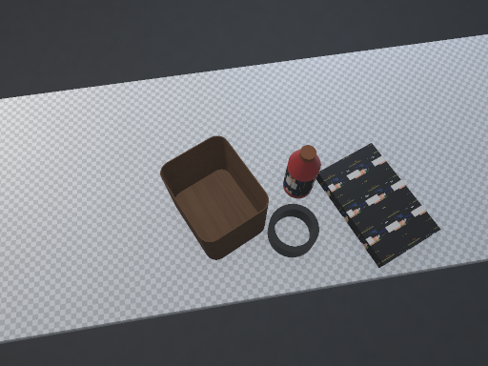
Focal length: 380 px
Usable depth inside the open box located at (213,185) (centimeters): 14.8
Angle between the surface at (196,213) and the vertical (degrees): 90
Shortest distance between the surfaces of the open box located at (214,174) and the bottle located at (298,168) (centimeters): 7.6
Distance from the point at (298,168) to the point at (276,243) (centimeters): 15.3
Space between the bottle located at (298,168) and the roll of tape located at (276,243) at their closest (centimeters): 3.0
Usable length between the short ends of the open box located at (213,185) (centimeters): 17.2
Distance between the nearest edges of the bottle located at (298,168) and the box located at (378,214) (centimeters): 1.2
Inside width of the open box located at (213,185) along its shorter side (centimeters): 13.8
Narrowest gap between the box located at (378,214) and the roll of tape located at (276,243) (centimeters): 6.5
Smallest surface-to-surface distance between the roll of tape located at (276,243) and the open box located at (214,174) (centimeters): 0.8
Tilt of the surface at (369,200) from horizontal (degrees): 0
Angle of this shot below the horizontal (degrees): 67
